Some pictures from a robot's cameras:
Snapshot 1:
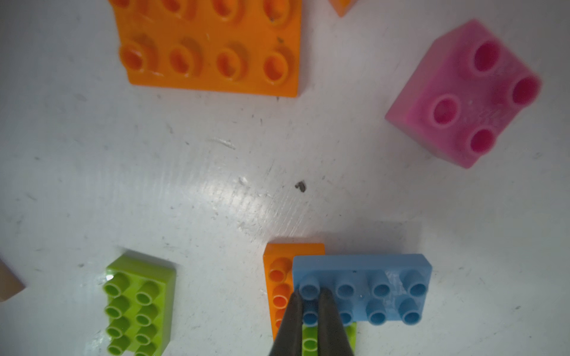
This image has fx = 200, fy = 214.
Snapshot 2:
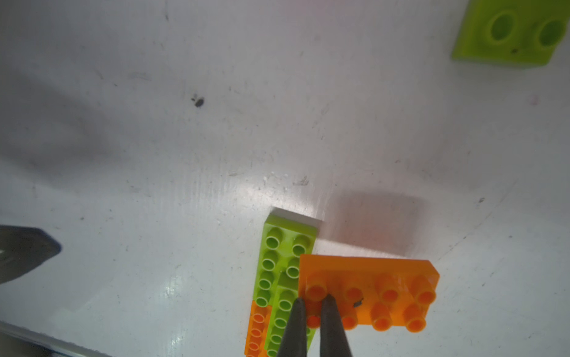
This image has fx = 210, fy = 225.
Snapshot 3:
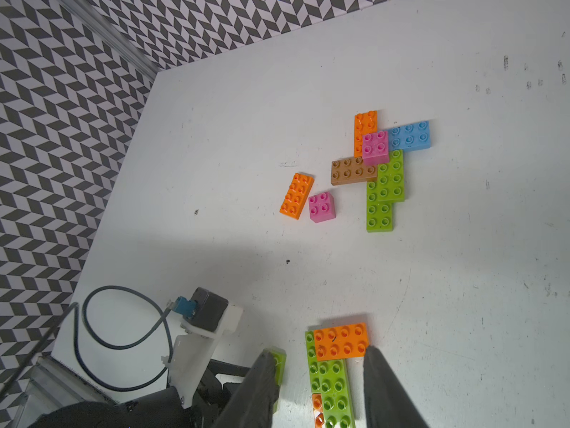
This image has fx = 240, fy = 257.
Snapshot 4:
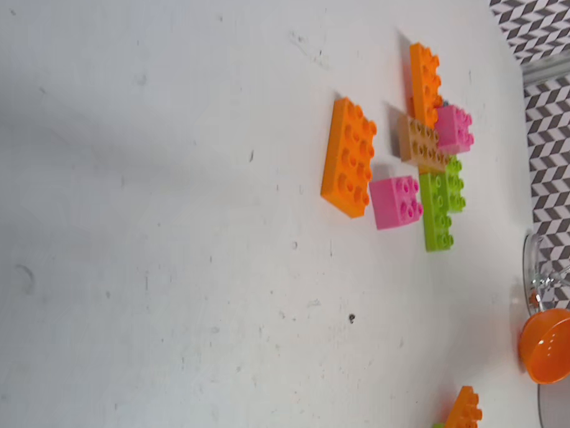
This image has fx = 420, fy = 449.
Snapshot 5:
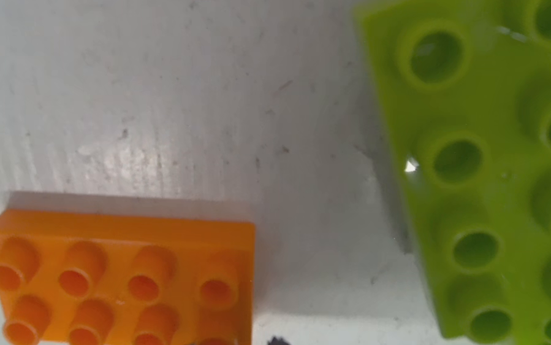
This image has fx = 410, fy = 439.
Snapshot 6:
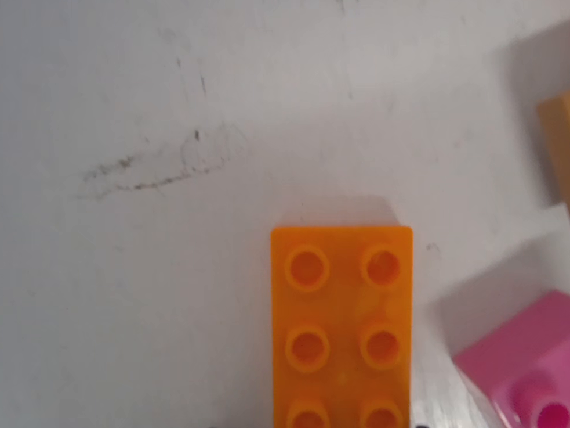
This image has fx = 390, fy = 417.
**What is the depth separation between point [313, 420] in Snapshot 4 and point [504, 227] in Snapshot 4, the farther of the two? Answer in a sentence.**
With point [313, 420] in Snapshot 4 set to zero depth, point [504, 227] in Snapshot 4 sits at 0.309 m.

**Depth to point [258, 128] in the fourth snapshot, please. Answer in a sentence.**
From the look of it, point [258, 128] in the fourth snapshot is 0.225 m from the camera.

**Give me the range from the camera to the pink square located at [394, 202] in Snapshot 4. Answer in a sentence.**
The distance from the camera to the pink square located at [394, 202] in Snapshot 4 comes out to 0.281 m.

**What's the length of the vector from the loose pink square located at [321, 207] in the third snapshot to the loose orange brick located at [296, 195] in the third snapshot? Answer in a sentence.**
Measured point to point, the loose pink square located at [321, 207] in the third snapshot and the loose orange brick located at [296, 195] in the third snapshot are 0.049 m apart.

